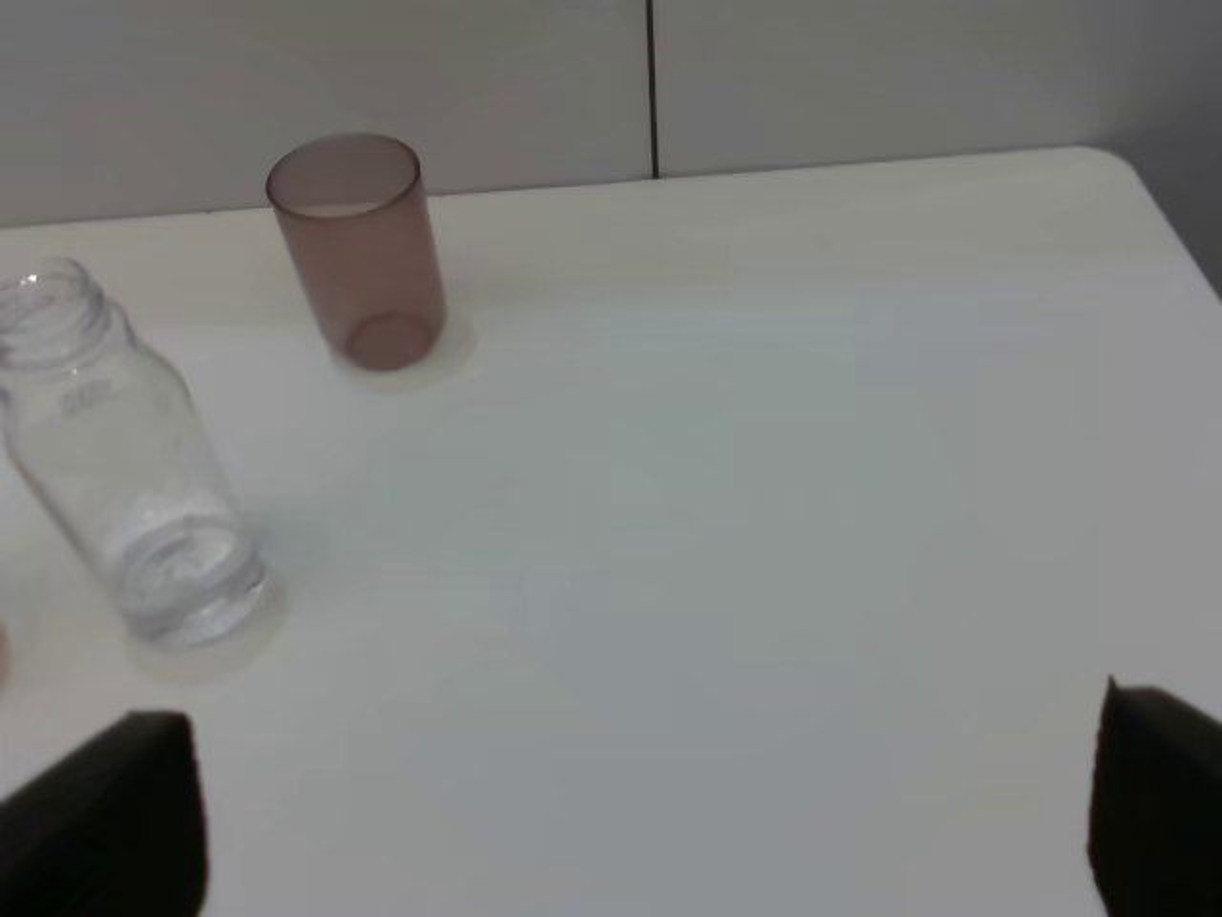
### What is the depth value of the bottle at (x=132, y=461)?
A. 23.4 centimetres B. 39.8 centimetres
B

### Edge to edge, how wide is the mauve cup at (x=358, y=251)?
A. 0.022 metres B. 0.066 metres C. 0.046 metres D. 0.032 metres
B

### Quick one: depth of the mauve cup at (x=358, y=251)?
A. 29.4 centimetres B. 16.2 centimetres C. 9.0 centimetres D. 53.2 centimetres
D

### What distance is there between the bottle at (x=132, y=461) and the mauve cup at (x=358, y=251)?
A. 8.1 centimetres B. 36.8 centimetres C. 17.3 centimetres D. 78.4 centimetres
C

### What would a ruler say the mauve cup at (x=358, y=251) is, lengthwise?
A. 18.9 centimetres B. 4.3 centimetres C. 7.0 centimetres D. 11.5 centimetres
D

